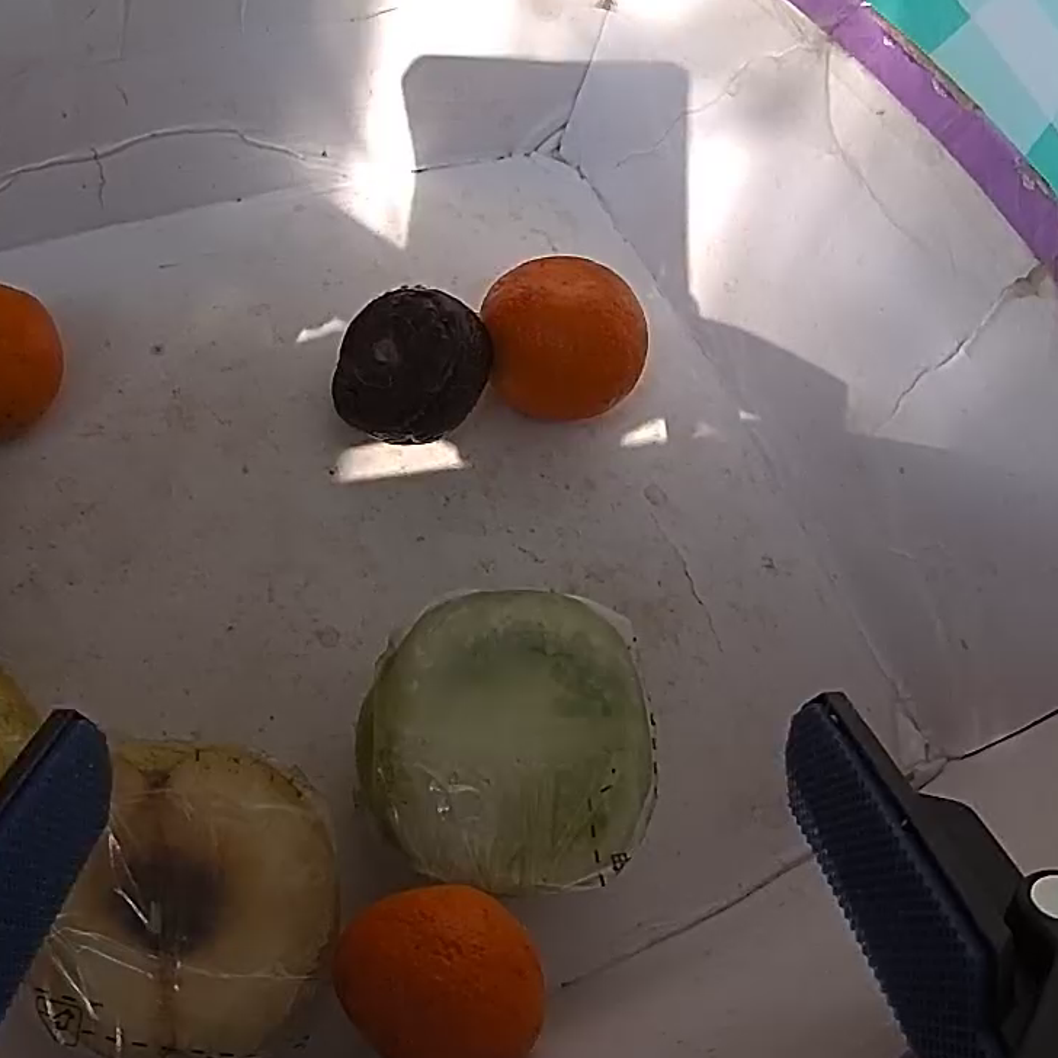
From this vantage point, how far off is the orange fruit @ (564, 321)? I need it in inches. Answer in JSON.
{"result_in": 9}
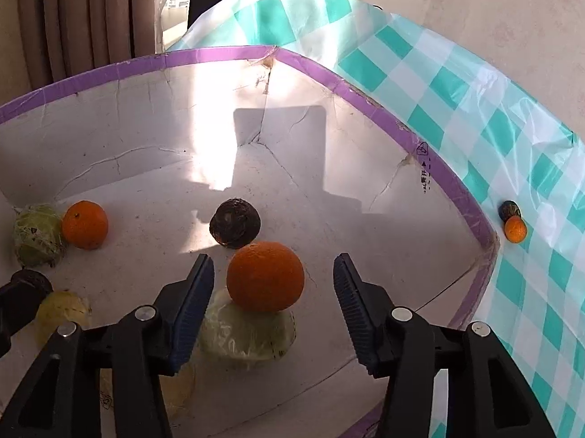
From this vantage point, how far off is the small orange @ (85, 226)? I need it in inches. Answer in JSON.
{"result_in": 7}
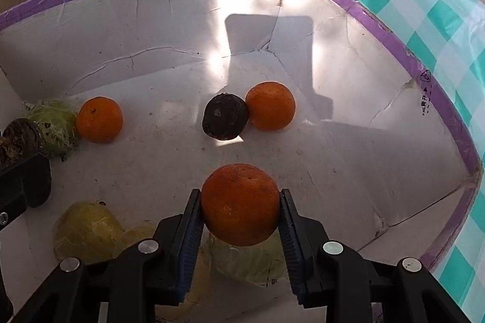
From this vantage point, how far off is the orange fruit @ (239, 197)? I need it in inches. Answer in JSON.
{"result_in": 4}
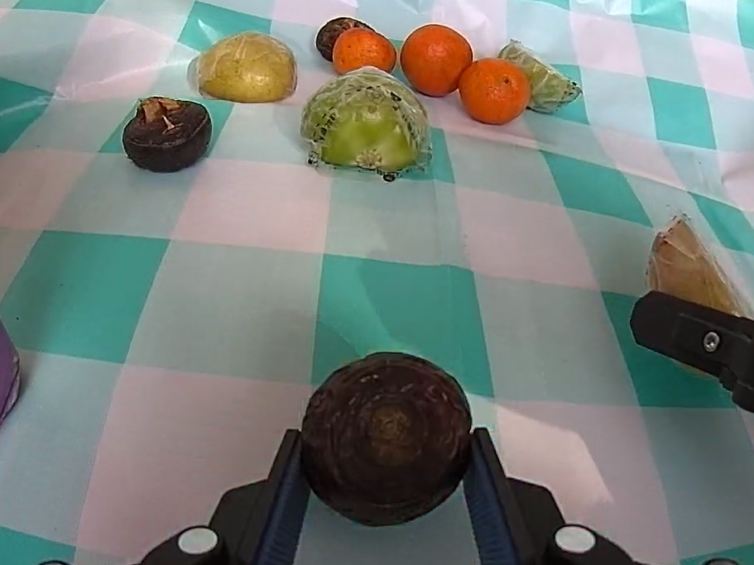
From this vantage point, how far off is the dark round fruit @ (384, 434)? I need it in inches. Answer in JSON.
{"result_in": 4}
